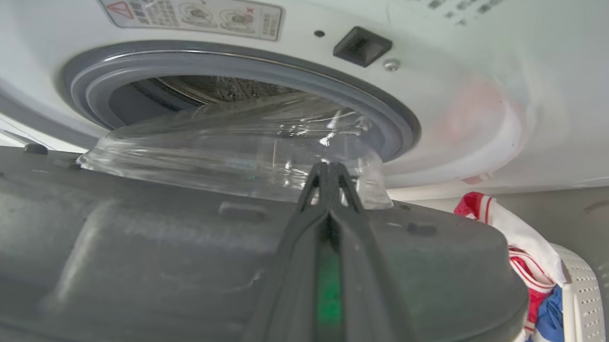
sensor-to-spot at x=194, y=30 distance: 139 millimetres
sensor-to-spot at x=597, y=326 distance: 333 millimetres
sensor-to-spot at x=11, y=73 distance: 200 millimetres
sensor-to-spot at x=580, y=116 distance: 150 millimetres
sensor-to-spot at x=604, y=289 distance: 366 millimetres
